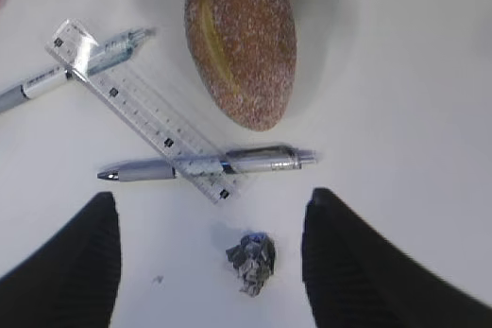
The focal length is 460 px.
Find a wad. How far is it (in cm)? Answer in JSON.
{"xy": [252, 264], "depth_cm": 29.3}
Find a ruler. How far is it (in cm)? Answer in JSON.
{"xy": [144, 111], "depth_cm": 31.0}
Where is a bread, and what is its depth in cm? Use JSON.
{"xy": [240, 28], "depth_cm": 24.8}
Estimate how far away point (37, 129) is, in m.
0.33
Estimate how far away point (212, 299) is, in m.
0.32
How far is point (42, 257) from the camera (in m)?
0.09
